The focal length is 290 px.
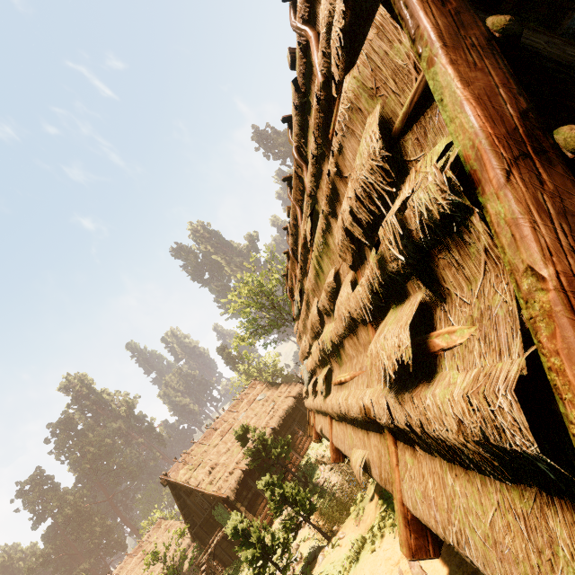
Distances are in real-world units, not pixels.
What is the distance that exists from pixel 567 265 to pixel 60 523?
84029 mm

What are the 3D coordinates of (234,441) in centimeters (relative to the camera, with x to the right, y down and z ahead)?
(-437, 1259, 2348)

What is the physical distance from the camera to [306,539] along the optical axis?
47.9ft

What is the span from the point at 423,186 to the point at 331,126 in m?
2.28

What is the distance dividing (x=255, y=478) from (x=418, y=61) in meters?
24.4

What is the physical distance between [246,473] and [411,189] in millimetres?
23851

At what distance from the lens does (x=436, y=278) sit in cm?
181

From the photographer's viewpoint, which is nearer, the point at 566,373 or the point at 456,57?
the point at 566,373

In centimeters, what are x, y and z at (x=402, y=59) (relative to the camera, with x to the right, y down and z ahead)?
(79, -155, 196)

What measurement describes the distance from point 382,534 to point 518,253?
36.6 feet

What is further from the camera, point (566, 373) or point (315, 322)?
point (315, 322)

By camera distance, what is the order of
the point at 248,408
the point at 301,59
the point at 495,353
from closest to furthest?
the point at 495,353 < the point at 301,59 < the point at 248,408

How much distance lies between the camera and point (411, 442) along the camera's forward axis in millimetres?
2430

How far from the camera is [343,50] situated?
9.58 ft

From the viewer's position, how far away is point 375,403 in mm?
2697

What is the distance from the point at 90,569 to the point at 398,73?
84.3 meters

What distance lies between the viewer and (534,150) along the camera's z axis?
1282 mm

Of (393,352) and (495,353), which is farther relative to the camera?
(393,352)

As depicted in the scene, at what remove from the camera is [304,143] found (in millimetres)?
5602

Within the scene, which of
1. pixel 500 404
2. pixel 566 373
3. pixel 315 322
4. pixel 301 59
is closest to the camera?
pixel 566 373

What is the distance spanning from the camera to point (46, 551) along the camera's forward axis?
5331 centimetres

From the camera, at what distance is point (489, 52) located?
154 cm

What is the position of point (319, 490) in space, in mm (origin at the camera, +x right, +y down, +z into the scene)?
(2040, 12960, 18391)
